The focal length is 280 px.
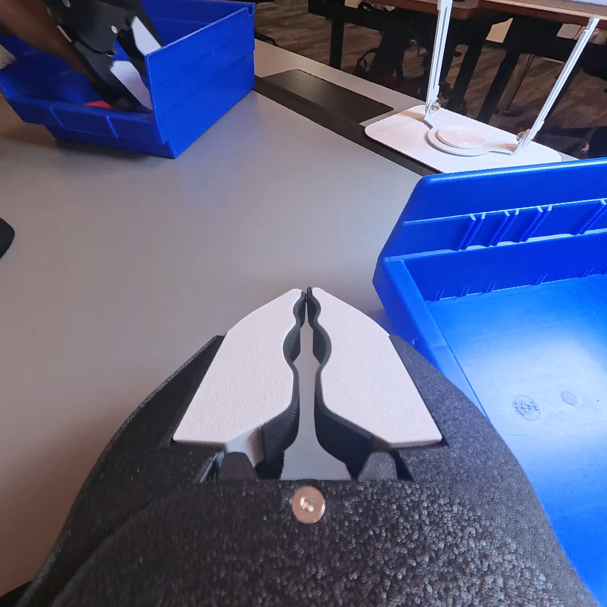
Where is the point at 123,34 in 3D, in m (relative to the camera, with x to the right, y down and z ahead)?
(-0.203, -0.303, 0.326)

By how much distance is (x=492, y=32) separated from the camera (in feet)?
6.52

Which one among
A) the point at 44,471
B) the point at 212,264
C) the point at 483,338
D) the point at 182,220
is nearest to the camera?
the point at 44,471

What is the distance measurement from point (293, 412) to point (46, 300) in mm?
260

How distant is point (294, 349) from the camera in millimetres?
105

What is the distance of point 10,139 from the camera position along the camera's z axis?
0.39 m

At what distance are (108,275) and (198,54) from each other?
0.965 feet

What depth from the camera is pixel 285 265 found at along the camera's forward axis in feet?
0.83

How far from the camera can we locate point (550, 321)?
213mm

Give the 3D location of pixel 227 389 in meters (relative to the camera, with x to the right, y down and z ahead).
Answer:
(-0.021, 0.024, 0.076)

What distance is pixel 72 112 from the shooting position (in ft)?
1.09

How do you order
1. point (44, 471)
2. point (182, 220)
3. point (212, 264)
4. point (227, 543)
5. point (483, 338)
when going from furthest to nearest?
point (182, 220), point (212, 264), point (483, 338), point (44, 471), point (227, 543)

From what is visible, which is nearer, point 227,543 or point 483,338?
point 227,543

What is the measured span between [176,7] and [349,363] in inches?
25.79

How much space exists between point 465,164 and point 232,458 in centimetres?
42.0

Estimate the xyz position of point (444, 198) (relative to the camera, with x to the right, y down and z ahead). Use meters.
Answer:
(0.080, -0.059, 0.158)

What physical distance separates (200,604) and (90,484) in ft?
0.11

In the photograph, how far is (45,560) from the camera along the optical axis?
13.5 cm

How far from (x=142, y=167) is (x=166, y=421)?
0.38 m

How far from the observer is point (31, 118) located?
1.164 feet

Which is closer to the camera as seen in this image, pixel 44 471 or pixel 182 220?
pixel 44 471

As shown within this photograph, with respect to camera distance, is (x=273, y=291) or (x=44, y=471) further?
(x=273, y=291)

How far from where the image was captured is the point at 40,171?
34.3 cm
